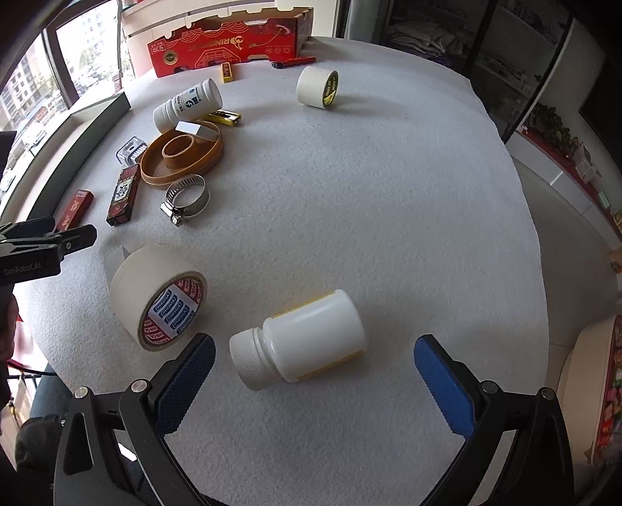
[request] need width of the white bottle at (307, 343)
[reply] roughly 32 millimetres
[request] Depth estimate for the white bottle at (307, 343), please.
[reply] roughly 102 millimetres
